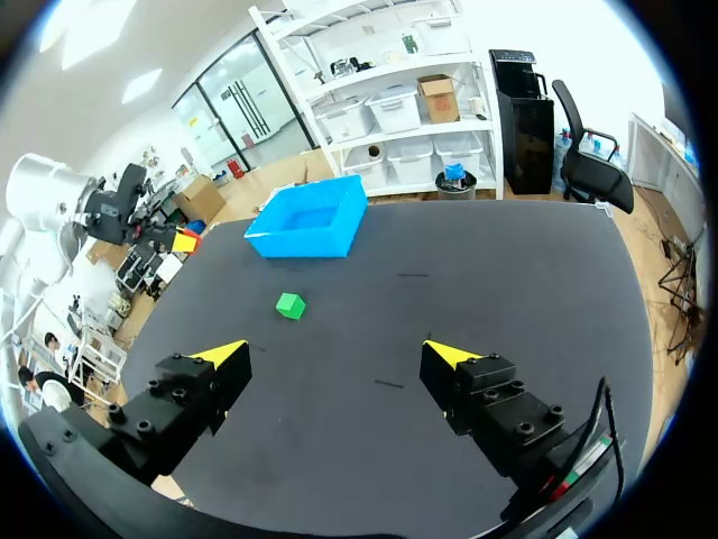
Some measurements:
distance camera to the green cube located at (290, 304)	0.35 m
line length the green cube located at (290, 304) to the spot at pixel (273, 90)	3.81 m
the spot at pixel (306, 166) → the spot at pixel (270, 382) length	2.92 m
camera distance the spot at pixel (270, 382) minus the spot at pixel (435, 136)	-1.06 m
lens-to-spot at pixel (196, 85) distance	2.78 m
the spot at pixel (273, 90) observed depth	2.82 m
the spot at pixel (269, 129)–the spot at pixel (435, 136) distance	3.07 m
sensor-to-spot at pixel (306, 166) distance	2.84 m
